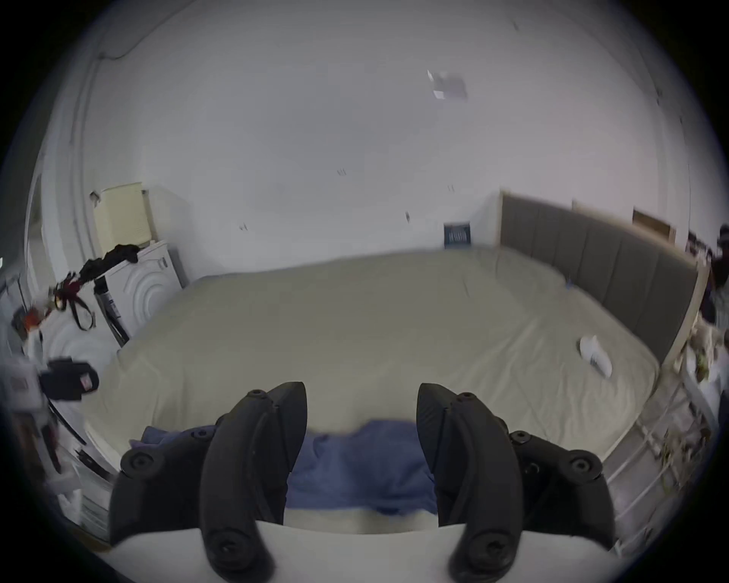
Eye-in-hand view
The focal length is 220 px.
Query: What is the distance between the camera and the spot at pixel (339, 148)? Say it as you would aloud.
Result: ninety-eight centimetres
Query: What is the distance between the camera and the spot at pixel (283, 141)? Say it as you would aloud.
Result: ninety-three centimetres
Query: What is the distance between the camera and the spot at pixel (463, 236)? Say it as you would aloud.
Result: one hundred twenty-two centimetres
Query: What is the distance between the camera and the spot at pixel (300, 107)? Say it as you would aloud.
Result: eighty-five centimetres
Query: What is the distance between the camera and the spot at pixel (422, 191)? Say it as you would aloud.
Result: one hundred ten centimetres
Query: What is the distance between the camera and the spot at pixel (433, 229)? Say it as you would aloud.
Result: one hundred twenty centimetres
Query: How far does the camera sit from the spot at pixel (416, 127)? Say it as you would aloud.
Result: ninety-three centimetres
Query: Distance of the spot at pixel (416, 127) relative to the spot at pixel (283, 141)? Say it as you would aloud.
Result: seventy-three centimetres
